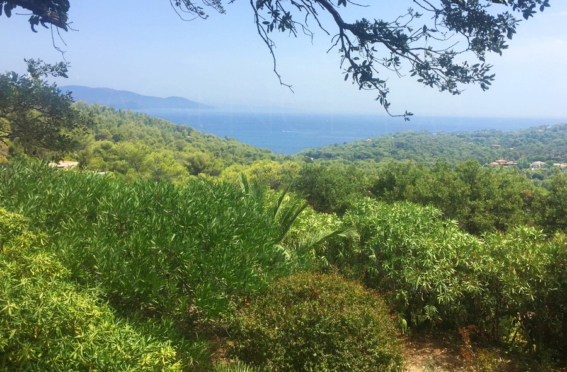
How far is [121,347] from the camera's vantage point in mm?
2682

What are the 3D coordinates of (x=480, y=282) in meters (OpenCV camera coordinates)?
(3.04, 1.49, 5.28)

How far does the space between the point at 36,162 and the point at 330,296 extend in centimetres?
439

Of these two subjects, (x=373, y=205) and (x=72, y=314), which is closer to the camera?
(x=72, y=314)

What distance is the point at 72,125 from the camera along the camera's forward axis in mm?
6355

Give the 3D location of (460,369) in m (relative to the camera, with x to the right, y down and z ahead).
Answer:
(2.55, 2.64, 4.90)

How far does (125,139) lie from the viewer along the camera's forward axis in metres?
53.9

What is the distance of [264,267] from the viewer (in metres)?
4.55

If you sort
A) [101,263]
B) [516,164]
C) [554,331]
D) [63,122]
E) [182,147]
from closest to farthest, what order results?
[101,263]
[554,331]
[63,122]
[516,164]
[182,147]

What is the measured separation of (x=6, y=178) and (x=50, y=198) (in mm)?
699

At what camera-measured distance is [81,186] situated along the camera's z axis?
13.7 feet

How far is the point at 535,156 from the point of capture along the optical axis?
48562 mm

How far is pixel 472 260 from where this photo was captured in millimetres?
5430

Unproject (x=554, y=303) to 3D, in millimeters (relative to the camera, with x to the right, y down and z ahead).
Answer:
(3832, 1660, 4824)

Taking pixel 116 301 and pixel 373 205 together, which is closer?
pixel 116 301

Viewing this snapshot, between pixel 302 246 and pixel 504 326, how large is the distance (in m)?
3.29

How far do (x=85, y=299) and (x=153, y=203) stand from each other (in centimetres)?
180

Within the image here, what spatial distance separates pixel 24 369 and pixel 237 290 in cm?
204

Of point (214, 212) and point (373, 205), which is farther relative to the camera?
point (373, 205)

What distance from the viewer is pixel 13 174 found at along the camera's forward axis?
404cm

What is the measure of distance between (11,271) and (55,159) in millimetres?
3195

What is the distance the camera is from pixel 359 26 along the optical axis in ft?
10.4

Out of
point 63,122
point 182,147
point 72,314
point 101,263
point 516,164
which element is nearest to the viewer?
point 72,314
